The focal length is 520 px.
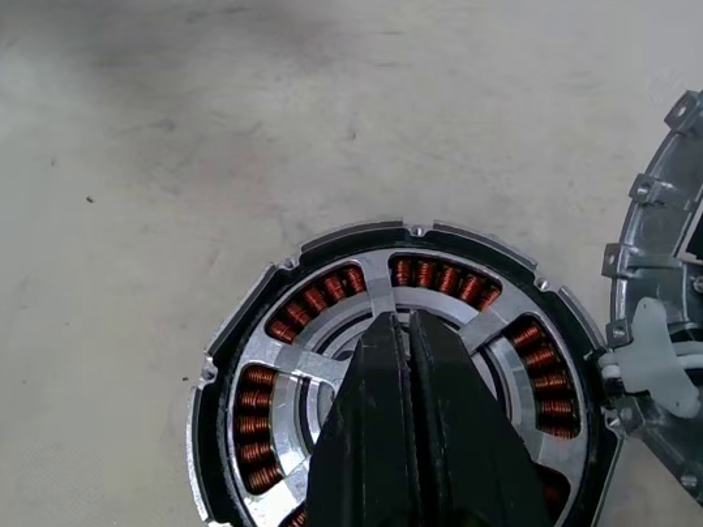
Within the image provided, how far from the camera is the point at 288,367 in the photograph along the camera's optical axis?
0.361ft

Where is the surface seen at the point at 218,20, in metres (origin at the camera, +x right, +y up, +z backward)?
(-0.062, 0.114, -0.235)

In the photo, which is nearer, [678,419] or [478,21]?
[678,419]

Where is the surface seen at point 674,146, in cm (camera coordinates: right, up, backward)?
(6.5, 2.3, -10.1)

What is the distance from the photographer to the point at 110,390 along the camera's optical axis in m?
0.137

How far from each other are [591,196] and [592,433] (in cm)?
8.3

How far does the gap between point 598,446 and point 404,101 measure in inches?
5.33

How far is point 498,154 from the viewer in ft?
0.561

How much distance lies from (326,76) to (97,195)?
3.88 inches

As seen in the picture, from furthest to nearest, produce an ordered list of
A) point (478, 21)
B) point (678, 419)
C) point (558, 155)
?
point (478, 21), point (558, 155), point (678, 419)

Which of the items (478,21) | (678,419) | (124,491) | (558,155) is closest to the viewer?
(678,419)

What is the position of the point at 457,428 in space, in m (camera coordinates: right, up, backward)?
(0.014, -0.022, -0.068)

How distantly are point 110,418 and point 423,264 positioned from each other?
3.56 inches

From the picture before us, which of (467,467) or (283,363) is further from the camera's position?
(283,363)

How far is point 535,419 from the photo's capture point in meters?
0.100

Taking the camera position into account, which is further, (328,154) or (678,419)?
(328,154)

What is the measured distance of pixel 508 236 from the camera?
0.152 metres

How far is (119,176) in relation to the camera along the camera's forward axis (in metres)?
0.183

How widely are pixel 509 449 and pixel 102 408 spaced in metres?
0.111

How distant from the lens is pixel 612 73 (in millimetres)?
189

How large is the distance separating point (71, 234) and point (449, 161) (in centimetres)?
13.0

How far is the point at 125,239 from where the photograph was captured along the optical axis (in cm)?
16.6

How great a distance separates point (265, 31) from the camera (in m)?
0.225
